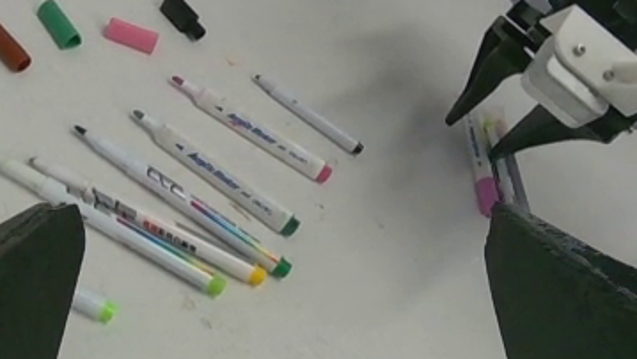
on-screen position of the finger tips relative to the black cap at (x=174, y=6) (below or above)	below
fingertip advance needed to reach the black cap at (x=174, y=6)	27 cm
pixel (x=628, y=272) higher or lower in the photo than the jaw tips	lower
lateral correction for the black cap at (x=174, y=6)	7 cm to the left
